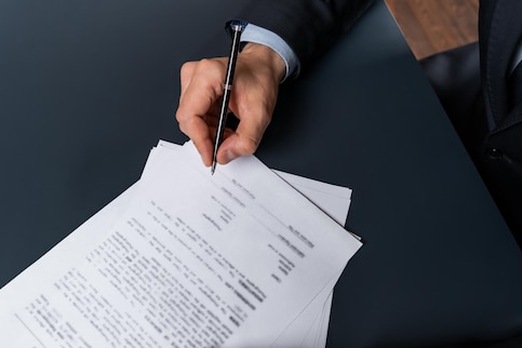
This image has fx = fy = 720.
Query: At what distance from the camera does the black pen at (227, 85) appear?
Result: 0.568 m.
